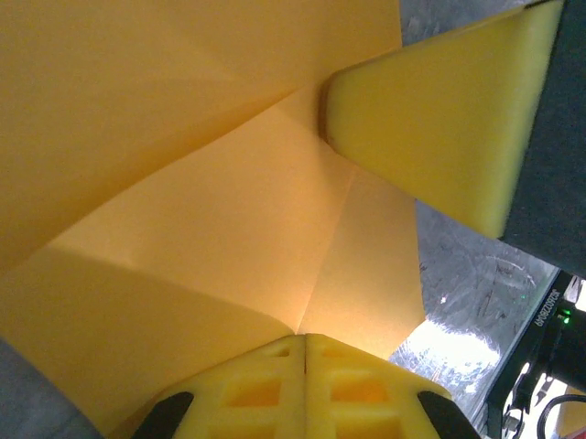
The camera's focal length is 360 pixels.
Prompt: How far apart are the point at (294, 400) and the point at (379, 286) in real space, point to point? Roughly is fine. Tell me briefly.
Response: About 59 mm apart.

Prompt: Which is farther out, the point at (379, 286) or the point at (320, 48)? Tell me briefly.
Response: Looks like the point at (379, 286).

Prompt: Depth ordering question: the point at (381, 307) in front of the point at (487, 44) relative to the camera?
Response: no

Prompt: I'm trying to tell which is farther from the camera, the point at (474, 311) or the point at (530, 264). Tell me briefly.
Response: Looks like the point at (530, 264).

Prompt: camera to the point at (294, 400) distance pls
Roughly is fine. Tell me briefly.
Response: 61 mm, roughly.

Prompt: What's the length of the vector from the point at (530, 264) to the point at (381, 307)? Roughly is fine. Tell me briefly.
Response: Best guess: 177 mm.

